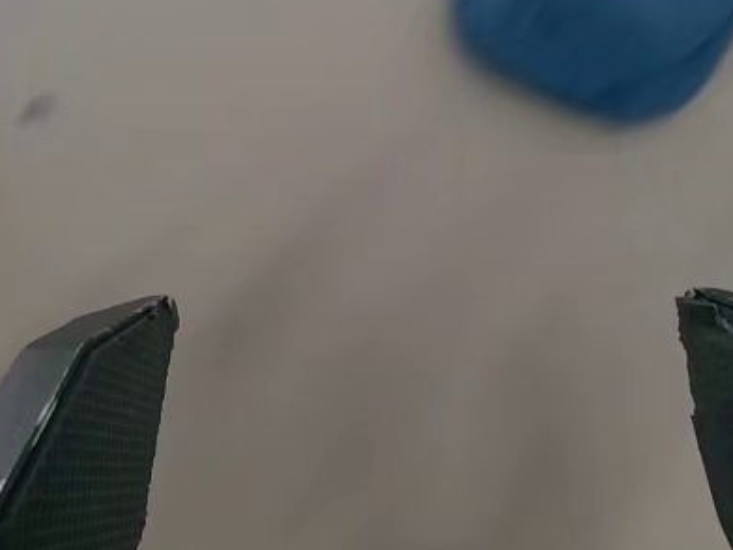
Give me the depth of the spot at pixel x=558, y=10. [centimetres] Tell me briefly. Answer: From the lens, the spot at pixel x=558, y=10 is about 23.0 centimetres away.
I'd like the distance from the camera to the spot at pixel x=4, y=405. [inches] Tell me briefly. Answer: Looking through the camera, the spot at pixel x=4, y=405 is about 2.7 inches away.
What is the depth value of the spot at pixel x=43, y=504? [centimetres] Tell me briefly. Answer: In camera coordinates, the spot at pixel x=43, y=504 has a depth of 6.3 centimetres.
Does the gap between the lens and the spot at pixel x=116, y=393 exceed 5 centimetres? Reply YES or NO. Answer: YES
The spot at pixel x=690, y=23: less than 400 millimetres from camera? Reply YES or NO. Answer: YES
